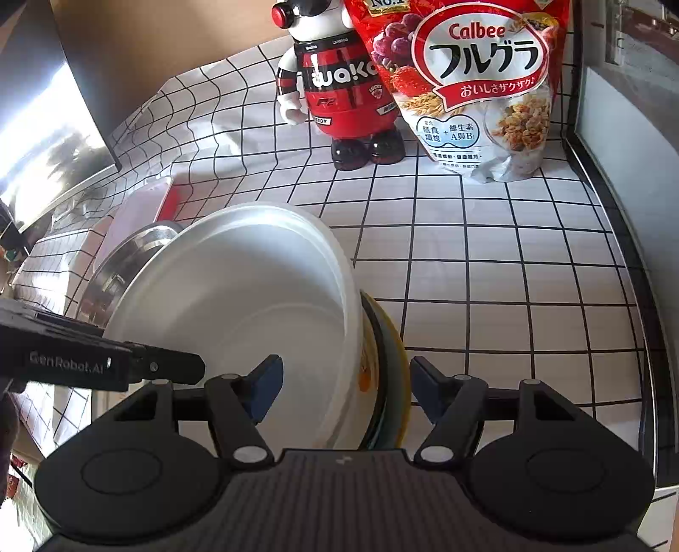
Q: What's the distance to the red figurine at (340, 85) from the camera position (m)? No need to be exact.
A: around 0.25 m
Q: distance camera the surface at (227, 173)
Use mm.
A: around 410 mm
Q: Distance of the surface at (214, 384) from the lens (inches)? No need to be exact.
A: around 3 in
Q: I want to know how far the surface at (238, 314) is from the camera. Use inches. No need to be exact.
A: around 6 in
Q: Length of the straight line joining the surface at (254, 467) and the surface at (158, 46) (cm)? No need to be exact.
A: around 55 cm
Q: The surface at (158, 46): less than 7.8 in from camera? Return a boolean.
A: false
